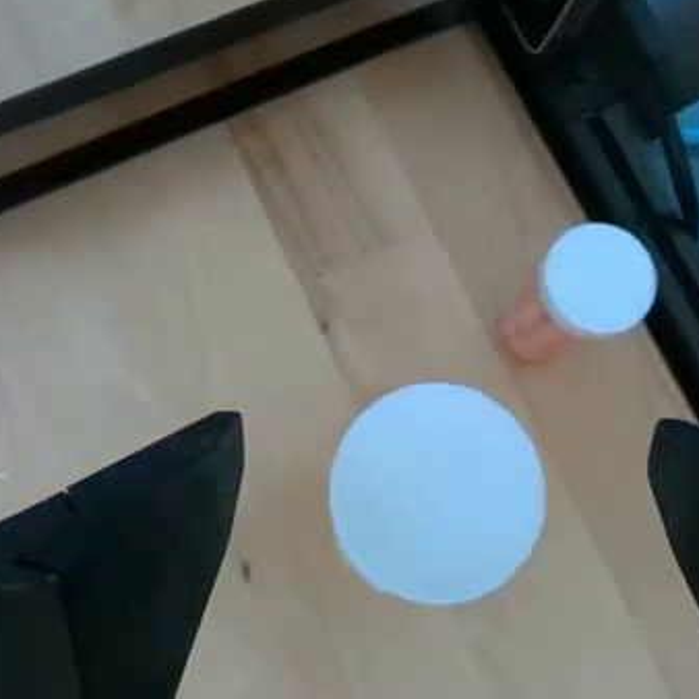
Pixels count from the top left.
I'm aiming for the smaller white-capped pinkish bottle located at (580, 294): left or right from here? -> Right.
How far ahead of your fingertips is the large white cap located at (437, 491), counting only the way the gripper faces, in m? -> 0.021 metres.
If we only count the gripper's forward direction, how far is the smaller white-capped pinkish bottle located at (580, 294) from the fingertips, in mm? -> 49 millimetres.
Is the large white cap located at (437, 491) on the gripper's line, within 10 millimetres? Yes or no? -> No.
